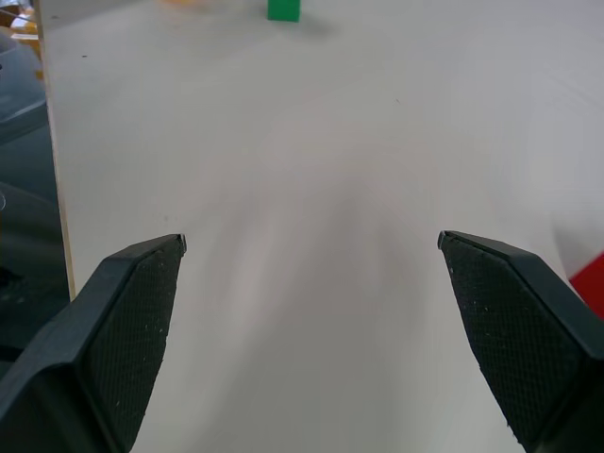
<question>what depth is the spot at pixel column 236, row 218 at
Tell me briefly.</question>
<answer>Around 20.7 centimeters.</answer>
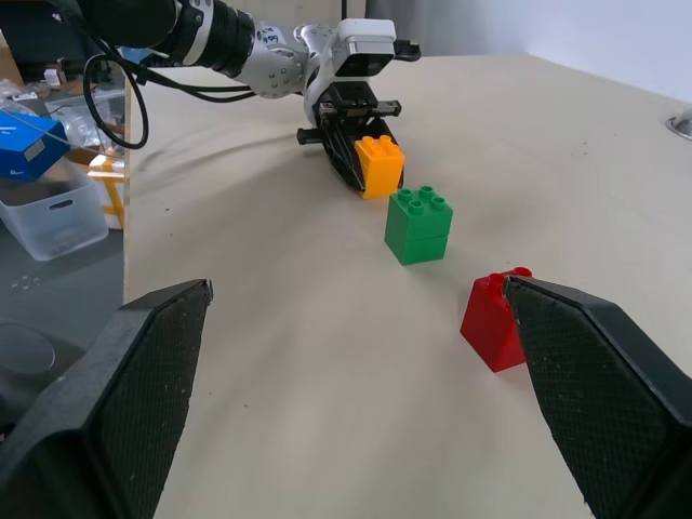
<question>what depth is the spot at pixel column 364, row 501 at
Tell me briefly.</question>
<answer>Around 16.0 centimeters.</answer>
